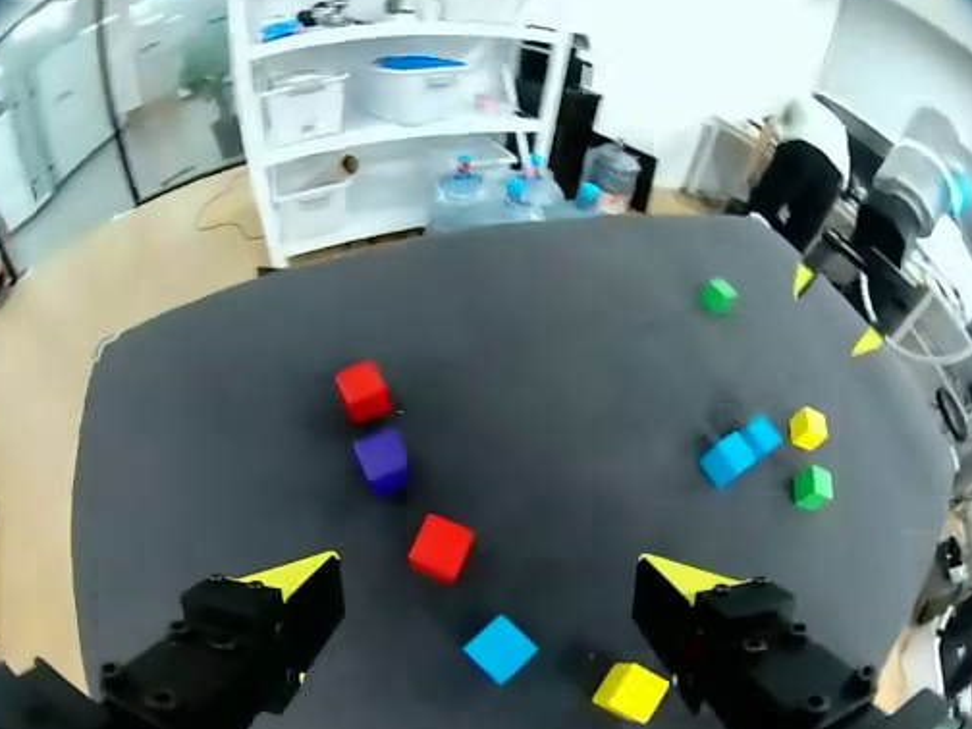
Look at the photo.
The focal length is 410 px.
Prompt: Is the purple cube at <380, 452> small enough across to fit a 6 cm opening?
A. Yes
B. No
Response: A

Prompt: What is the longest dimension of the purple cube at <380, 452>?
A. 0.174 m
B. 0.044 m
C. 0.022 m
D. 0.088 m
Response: B

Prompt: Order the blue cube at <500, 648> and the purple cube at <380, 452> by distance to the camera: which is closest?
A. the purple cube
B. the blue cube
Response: B

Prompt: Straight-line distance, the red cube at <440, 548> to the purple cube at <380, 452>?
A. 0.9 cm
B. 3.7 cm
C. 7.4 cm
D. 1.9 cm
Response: C

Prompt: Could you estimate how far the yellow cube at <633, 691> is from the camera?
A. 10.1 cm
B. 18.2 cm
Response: B

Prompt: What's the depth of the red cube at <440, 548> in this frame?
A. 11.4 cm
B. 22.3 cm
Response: B

